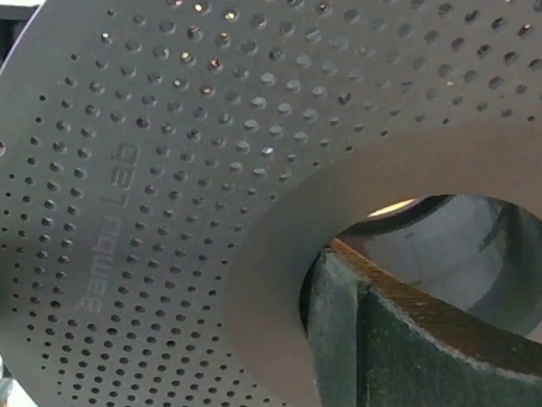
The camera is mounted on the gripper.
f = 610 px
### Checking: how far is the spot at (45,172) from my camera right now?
0.110 meters.

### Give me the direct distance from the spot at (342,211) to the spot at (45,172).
0.059 meters.

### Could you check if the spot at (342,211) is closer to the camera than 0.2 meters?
Yes.

